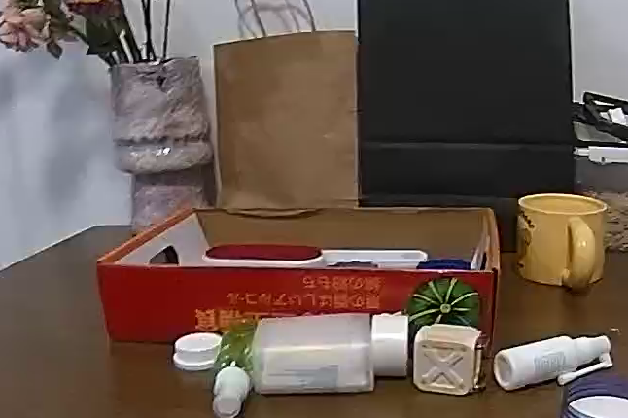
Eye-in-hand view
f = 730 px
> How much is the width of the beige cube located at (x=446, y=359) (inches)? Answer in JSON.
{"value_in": 1.8}
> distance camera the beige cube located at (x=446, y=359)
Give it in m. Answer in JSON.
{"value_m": 0.476}
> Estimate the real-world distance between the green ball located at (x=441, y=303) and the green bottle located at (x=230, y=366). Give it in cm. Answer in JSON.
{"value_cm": 16.3}
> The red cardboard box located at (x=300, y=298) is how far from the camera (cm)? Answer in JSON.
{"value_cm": 55.4}
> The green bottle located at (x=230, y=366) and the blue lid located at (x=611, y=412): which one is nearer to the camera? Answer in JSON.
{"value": "blue lid"}
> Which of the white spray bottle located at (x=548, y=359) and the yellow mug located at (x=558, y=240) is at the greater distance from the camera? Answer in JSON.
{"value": "yellow mug"}
